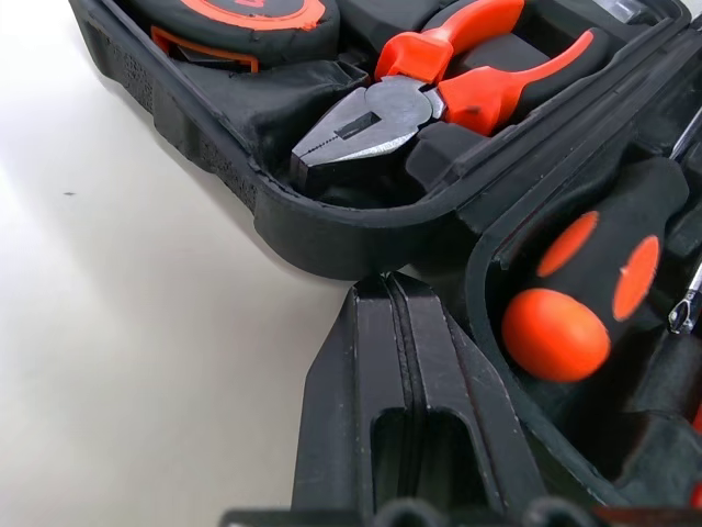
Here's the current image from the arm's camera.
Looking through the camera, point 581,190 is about 108 mm away.
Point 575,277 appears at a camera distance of 93 mm.
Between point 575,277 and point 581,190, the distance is 28 mm.
